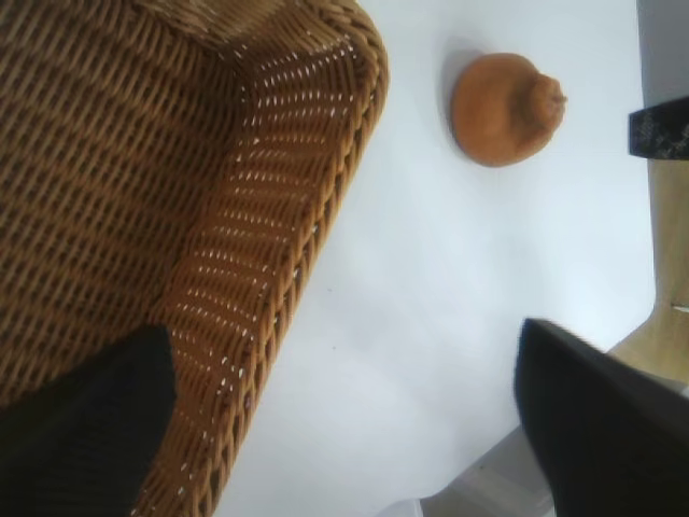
Input: the orange at [506, 108] further than 20 centimetres from cam
Output: Yes
Input: Depth of the spot at [458, 240] from the viewer in cm? No need to be exact.
Output: Around 46 centimetres
Input: Please identify which of the spot at [610, 93] and the spot at [283, 73] is nearest the camera.
Output: The spot at [283, 73]
Input: Depth to the spot at [152, 341], please. In cm, please. No need to be exact.
Output: Around 11 centimetres
Input: How far away from the viewer does the spot at [245, 68] sit in cm? No need to be exact.
Output: Around 30 centimetres
